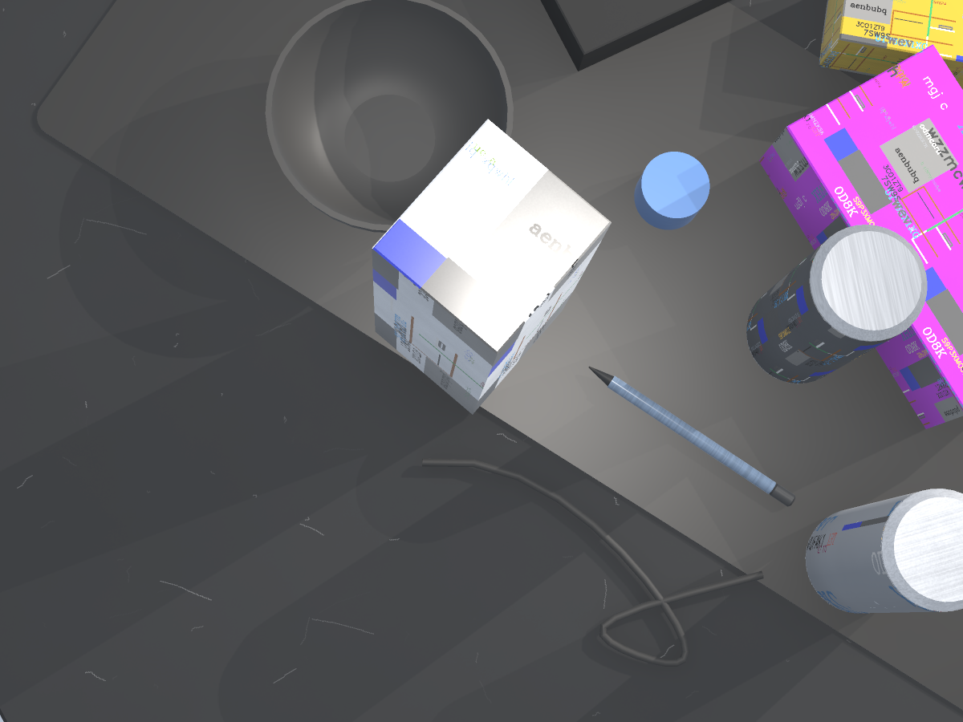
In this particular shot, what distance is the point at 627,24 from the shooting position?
2.695 ft

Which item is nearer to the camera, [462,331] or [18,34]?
[462,331]

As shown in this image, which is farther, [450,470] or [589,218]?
[450,470]

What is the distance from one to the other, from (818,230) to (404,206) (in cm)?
21.5

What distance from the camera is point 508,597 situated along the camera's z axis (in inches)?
31.39

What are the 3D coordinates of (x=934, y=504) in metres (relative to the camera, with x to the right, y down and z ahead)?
(0.196, 0.062, 0.680)

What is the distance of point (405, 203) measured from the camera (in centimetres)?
81.7

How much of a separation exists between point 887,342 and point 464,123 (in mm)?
247

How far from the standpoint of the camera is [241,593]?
0.790 m

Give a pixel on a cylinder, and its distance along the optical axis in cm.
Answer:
[672,190], 81.1 cm

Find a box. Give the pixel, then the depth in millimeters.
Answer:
(481, 265), 633 millimeters

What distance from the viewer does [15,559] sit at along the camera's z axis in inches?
30.94

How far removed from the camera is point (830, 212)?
2.588 ft

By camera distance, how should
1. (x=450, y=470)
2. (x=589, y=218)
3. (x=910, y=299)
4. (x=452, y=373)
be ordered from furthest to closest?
(x=450, y=470)
(x=452, y=373)
(x=910, y=299)
(x=589, y=218)

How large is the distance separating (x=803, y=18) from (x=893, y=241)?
209 mm

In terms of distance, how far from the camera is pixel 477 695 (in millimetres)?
788

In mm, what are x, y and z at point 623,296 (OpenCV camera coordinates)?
(75, -34, 825)

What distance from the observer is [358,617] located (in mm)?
791

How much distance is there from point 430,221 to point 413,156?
199 mm
